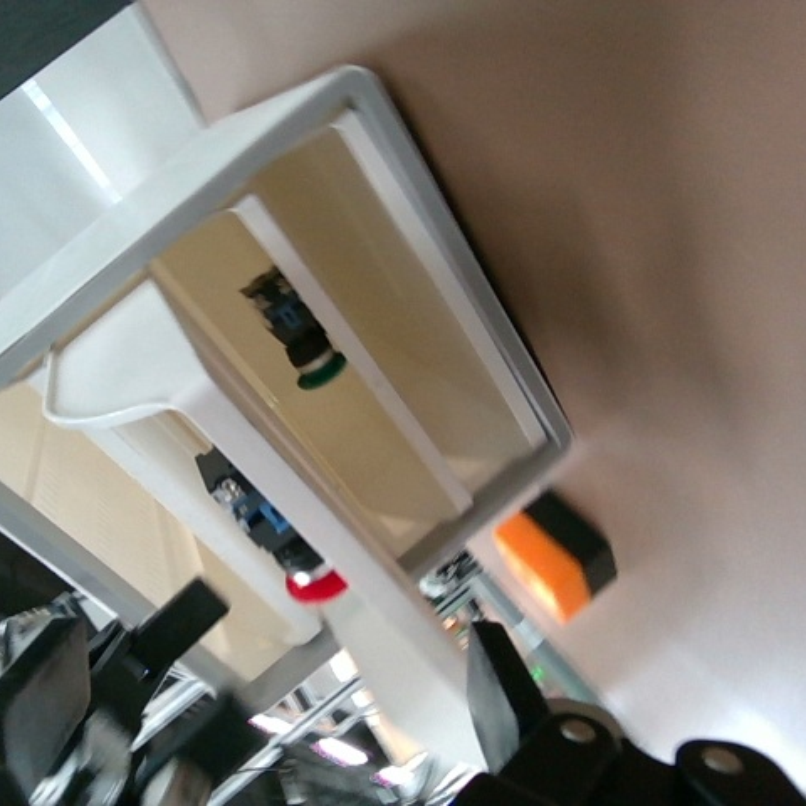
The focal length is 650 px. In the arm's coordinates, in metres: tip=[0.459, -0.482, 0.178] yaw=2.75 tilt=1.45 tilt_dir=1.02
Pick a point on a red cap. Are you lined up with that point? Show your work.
Red cap: at (314, 586)
Going straight down, the gripper lands at: (801, 222)
Gap right in the image ≈ 0.005 m (as if seen from straight overhead; perspective puts the point's pixel left of the landing spot)
Gap up in the image ≈ -0.112 m
Image right, in the arm's axes = (cos(yaw), sin(yaw)) = (cos(2.75), sin(2.75)) = (-0.924, 0.382)
Image up, in the arm's axes = (-sin(yaw), cos(yaw)) = (-0.382, -0.924)
Move = gap right * image right + gap up * image up = 0.005 * (-0.924, 0.382) + (-0.112) * (-0.382, -0.924) = (0.038, 0.105) m
New position = tip + move = (0.459, -0.482) + (0.038, 0.105) = (0.497, -0.377) m
Distance to move = sqrt(0.038^2 + 0.105^2) = 0.112 m
Lined up (within 0.02 m)? 0.112 >= 0.02, so no
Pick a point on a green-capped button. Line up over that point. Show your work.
Green-capped button: at (299, 345)
Going straight down, the gripper lands at: (801, 222)
Gap right in the image ≈ -0.105 m
Gap up in the image ≈ -0.241 m
Image right, in the arm's axes = (cos(yaw), sin(yaw)) = (cos(2.75), sin(2.75)) = (-0.924, 0.382)
Image up, in the arm's axes = (-sin(yaw), cos(yaw)) = (-0.382, -0.924)
Move = gap right * image right + gap up * image up = -0.105 * (-0.924, 0.382) + (-0.241) * (-0.382, -0.924) = (0.189, 0.183) m
New position = tip + move = (0.459, -0.482) + (0.189, 0.183) = (0.648, -0.299) m
Distance to move = sqrt(0.189^2 + 0.183^2) = 0.263 m
Lined up before moving (within 0.02 m)? 0.263 >= 0.02, so no
